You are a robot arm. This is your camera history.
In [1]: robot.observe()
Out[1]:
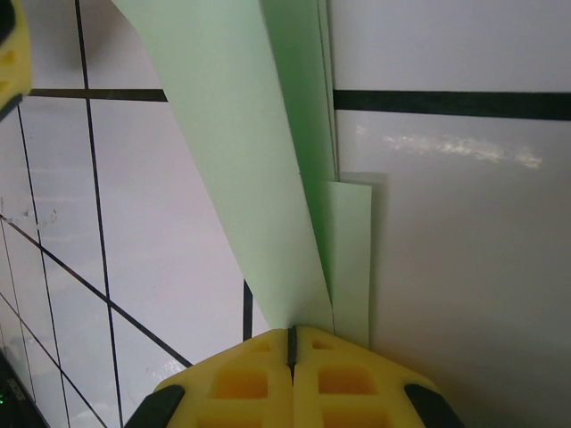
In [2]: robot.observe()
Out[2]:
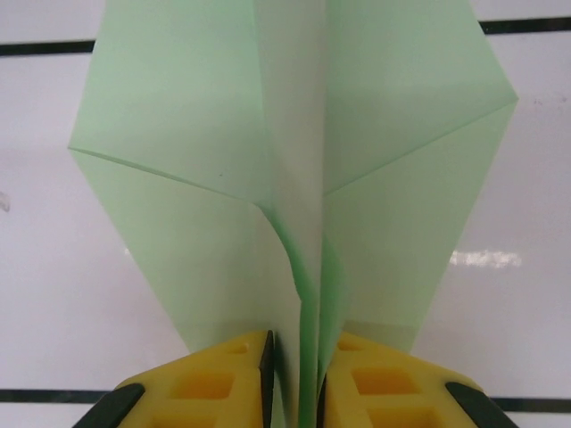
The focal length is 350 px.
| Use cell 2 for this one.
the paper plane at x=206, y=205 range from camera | 10 cm |
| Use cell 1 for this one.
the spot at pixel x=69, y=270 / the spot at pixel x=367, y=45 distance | 21 cm |
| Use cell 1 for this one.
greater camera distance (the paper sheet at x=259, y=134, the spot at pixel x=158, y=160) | the spot at pixel x=158, y=160 |
